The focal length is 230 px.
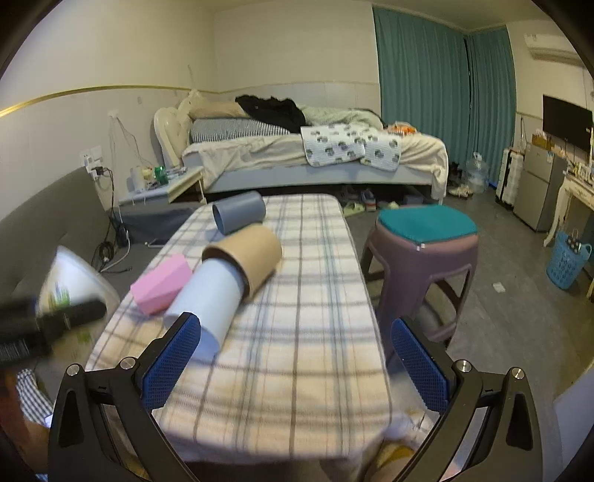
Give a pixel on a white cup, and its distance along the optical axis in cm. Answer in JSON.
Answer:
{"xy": [210, 300], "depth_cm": 22.2}

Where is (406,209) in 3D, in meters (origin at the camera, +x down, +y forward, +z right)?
(-0.118, 0.612, 0.322)

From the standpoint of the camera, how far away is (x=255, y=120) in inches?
59.74

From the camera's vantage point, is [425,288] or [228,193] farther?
[228,193]

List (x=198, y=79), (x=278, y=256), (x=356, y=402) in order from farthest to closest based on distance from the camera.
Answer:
1. (x=198, y=79)
2. (x=278, y=256)
3. (x=356, y=402)

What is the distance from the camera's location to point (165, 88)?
4.194ft

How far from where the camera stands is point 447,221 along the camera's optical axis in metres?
0.543

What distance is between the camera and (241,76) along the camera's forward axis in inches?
87.40

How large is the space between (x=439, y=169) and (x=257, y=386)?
5.714ft

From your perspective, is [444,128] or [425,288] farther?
[444,128]

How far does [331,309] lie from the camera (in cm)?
28.1

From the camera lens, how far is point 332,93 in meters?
2.349

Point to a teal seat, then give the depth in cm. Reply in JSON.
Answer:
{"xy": [428, 224], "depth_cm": 53.7}

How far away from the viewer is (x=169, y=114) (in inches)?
51.09

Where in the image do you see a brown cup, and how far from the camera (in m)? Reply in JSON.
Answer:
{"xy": [247, 256], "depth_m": 0.275}

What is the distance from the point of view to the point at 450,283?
0.768m

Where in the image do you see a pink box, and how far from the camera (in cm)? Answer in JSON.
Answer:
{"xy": [162, 284], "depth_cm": 26.9}

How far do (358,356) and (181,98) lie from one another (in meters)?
2.269

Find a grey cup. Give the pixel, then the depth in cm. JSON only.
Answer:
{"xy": [240, 217], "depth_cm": 45.1}

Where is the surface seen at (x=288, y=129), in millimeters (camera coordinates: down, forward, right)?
(-862, 1486, -60)

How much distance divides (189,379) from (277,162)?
143.3 cm

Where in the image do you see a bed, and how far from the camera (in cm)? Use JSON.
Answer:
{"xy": [316, 156], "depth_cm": 140.7}

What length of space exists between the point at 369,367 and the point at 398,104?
3.245m
